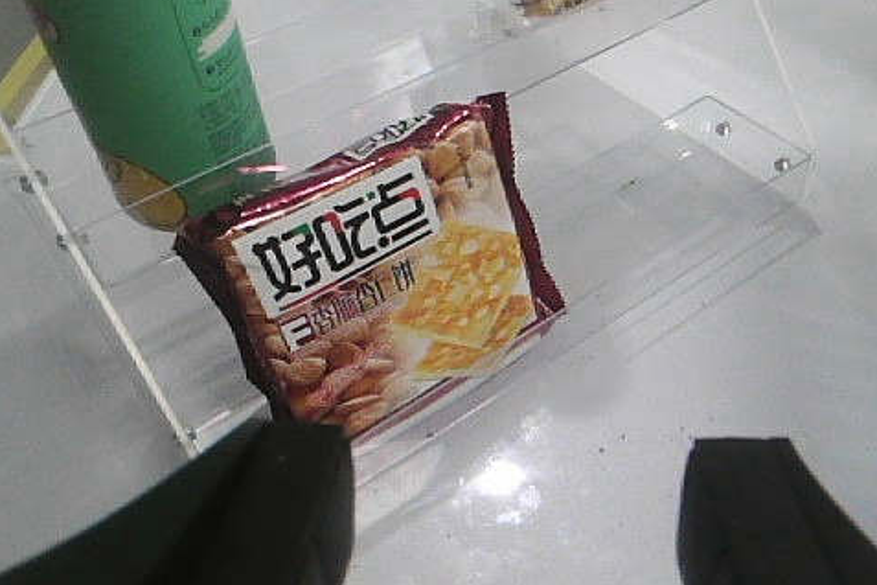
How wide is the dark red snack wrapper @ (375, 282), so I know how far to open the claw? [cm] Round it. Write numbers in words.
Thirteen centimetres.
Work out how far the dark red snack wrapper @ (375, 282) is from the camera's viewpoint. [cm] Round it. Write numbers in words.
Thirty-six centimetres.
